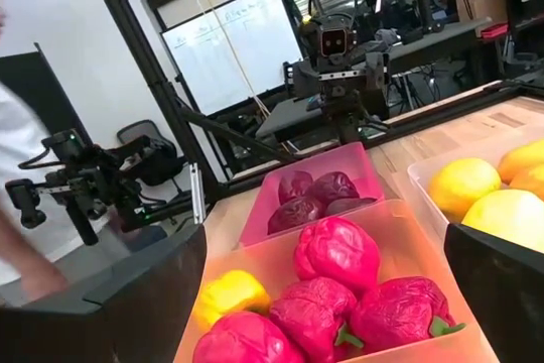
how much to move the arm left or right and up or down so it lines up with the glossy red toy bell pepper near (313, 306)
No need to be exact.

0 millimetres left / 131 millimetres down

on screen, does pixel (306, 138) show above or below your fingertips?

above

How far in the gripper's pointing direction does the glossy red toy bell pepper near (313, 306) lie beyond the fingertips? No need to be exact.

117 millimetres

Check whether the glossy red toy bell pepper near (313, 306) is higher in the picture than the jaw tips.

no

